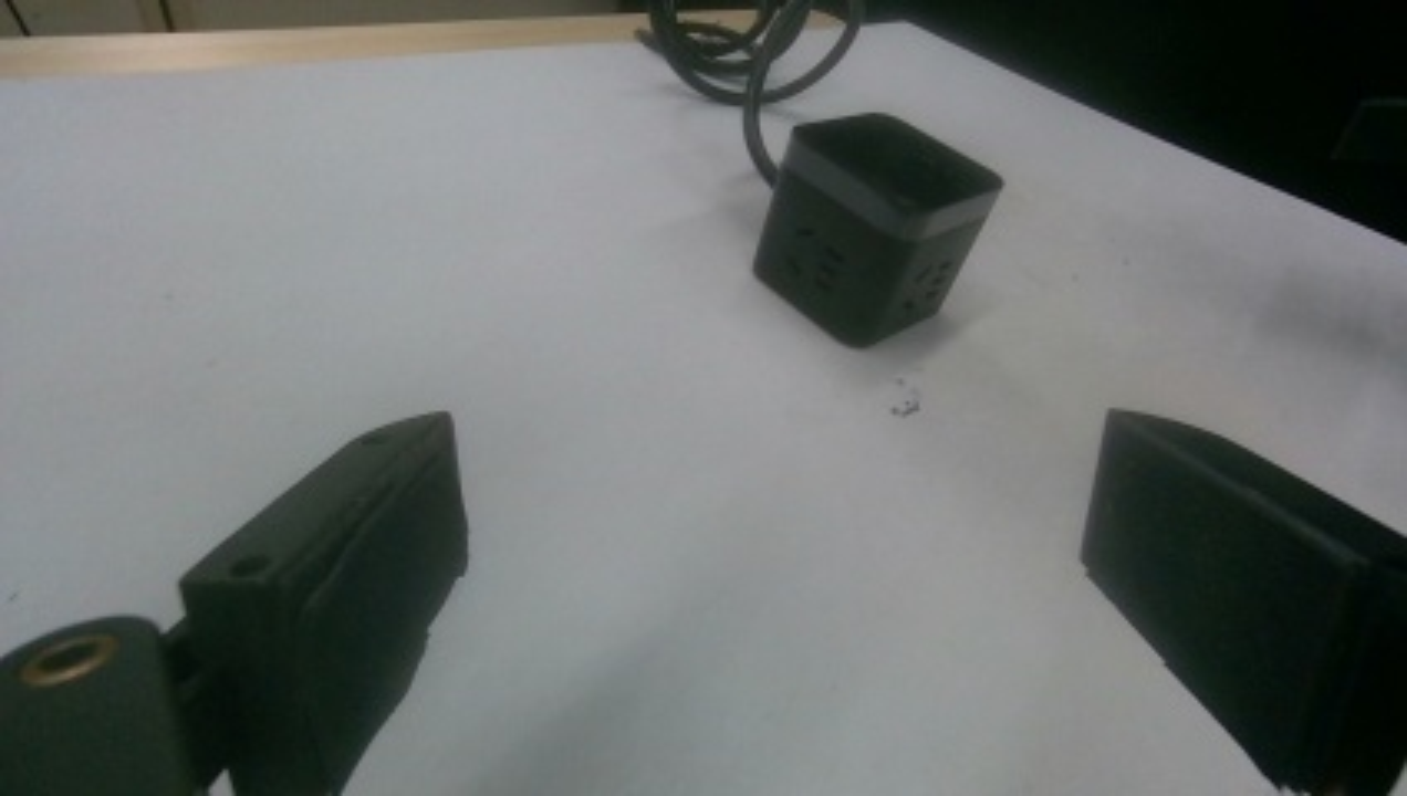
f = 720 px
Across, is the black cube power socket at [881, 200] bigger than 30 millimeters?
yes
